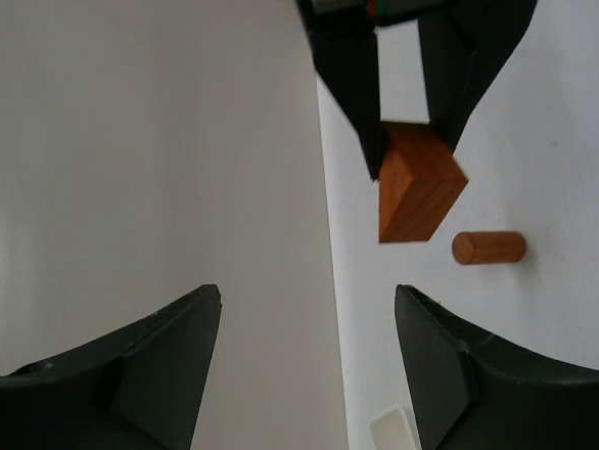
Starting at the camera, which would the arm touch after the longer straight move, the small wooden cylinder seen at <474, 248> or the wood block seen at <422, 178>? The small wooden cylinder.
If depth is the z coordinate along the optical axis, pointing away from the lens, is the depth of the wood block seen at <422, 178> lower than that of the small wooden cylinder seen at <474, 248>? Yes.
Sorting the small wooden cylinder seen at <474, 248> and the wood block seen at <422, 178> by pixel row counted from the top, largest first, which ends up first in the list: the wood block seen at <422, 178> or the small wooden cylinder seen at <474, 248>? The small wooden cylinder.
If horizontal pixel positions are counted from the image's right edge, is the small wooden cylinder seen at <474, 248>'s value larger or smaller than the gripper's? Smaller.
